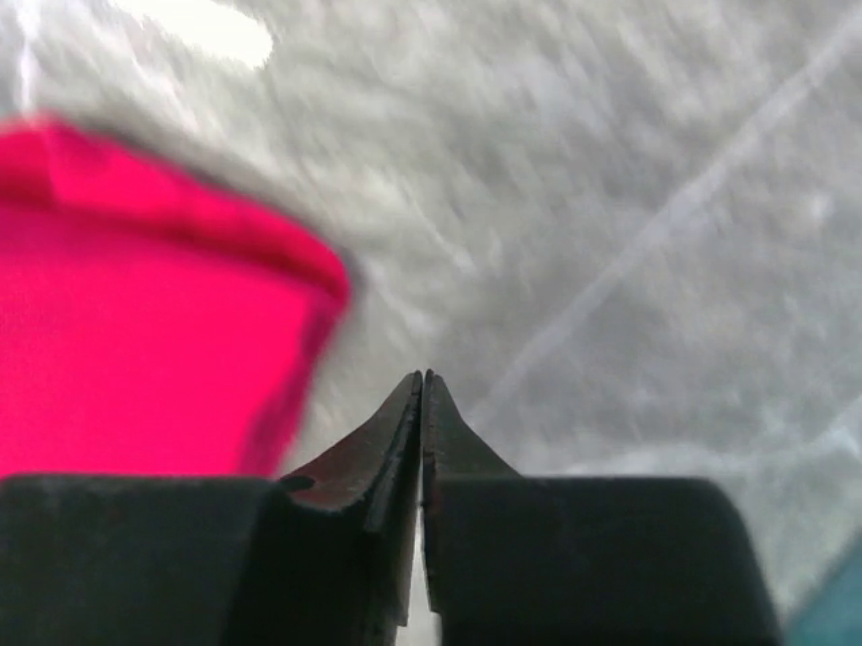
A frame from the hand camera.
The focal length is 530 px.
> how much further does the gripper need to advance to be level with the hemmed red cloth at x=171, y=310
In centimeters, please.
roughly 1.0 cm
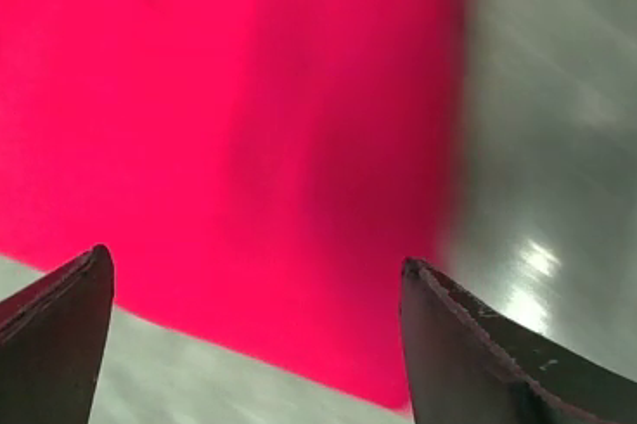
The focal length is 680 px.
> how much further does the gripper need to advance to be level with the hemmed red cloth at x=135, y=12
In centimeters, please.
roughly 14.3 cm
